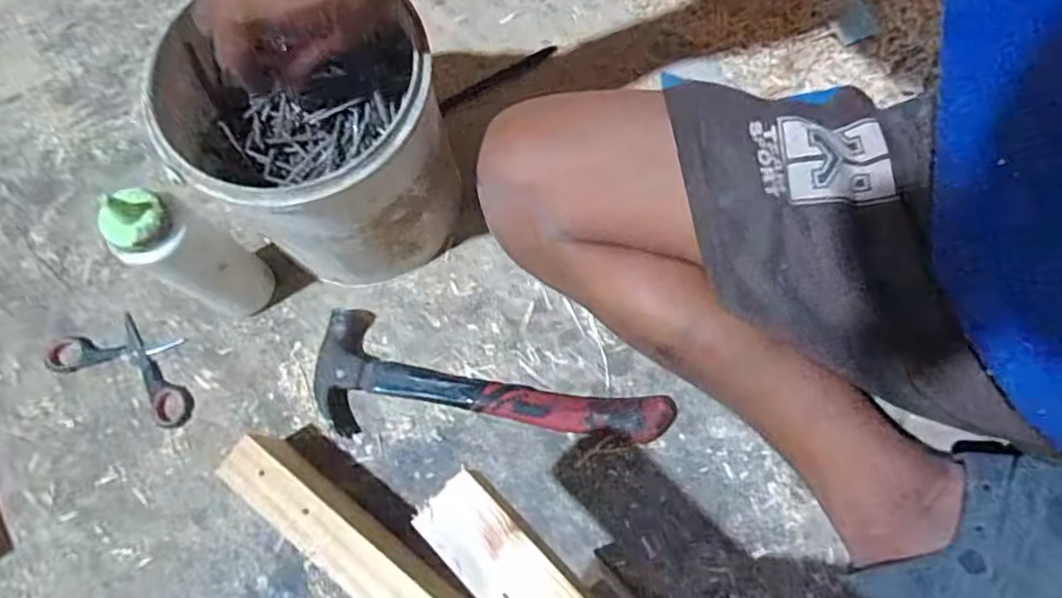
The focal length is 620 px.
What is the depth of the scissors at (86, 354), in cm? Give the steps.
Edges: (54, 342), (192, 414)
Real span across the view ≈ 13.3 cm
Apparent span = √((192 − 54)² + (414 − 342)²) = 156 px
Depth = focal length × real span / apparent span = 620 × 13.3 / 156 = 52.9 cm
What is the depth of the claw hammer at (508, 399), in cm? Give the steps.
Edges: (322, 342), (658, 438)
Real span across the view ≈ 28.3 cm
Apparent span = √((658 − 322)² + (438 − 342)²) = 349 px
Depth = focal length × real span / apparent span = 620 × 28.3 / 349 = 50.3 cm
